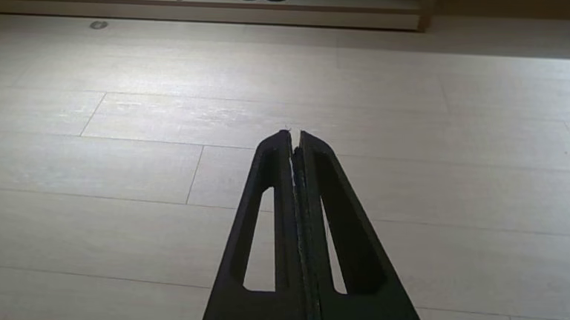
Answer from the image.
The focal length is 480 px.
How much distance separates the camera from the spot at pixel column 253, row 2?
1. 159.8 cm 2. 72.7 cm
1
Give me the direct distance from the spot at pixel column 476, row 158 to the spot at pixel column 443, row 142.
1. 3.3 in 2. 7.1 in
1
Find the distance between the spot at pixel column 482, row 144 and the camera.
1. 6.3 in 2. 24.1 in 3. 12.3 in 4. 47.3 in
4
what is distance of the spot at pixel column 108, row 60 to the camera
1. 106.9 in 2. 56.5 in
2
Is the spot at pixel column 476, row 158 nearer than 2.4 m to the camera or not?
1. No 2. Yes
2
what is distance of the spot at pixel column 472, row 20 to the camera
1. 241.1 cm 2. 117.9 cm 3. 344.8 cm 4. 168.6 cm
4
